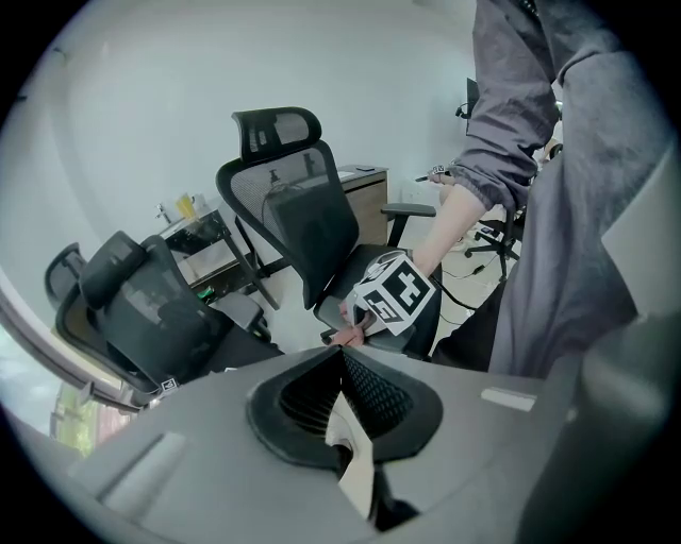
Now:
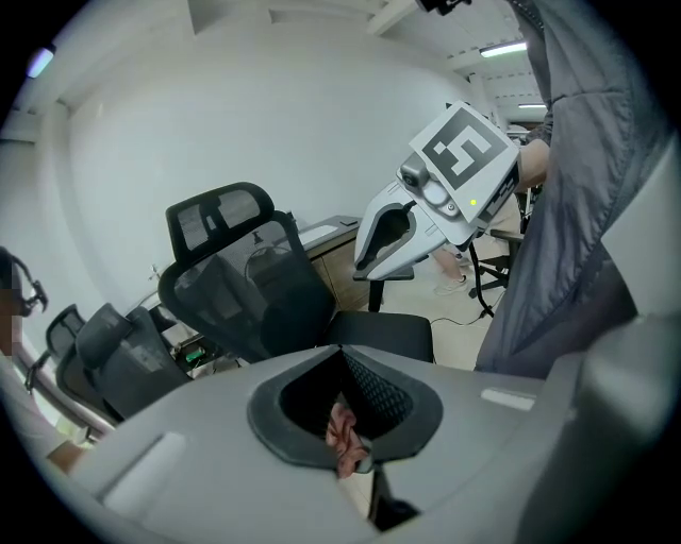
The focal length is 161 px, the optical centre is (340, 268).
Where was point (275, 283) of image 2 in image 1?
[314, 202]
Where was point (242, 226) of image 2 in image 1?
[291, 145]
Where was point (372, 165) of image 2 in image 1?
[391, 122]
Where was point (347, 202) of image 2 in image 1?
[363, 153]
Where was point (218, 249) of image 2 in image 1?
[271, 159]
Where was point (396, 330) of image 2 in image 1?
hidden
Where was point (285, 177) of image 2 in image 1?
hidden
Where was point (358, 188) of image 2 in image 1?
[374, 142]
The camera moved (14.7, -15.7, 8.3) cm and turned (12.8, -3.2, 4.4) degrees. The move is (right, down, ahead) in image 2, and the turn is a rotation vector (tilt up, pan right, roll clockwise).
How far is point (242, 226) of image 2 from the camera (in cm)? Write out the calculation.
In image 1: (291, 145)
Lens distortion: too large to triangulate
Depth ~ 45.6 cm
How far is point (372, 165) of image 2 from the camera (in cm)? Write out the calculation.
In image 1: (391, 122)
Lens distortion: too large to triangulate
Depth ~ 131.6 cm
